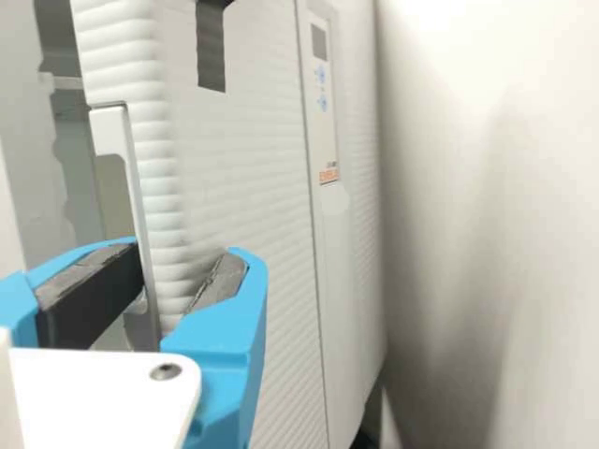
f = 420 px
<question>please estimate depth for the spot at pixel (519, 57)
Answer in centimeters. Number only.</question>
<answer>32.3</answer>
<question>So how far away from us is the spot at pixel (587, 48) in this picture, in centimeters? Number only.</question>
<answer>29.9</answer>
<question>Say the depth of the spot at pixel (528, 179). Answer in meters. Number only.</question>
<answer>0.337</answer>
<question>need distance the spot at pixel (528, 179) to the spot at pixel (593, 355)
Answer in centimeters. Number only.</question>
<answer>15.0</answer>
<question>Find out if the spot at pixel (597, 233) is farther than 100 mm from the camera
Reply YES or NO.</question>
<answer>YES.</answer>
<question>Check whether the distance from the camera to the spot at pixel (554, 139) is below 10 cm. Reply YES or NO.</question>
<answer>NO.</answer>
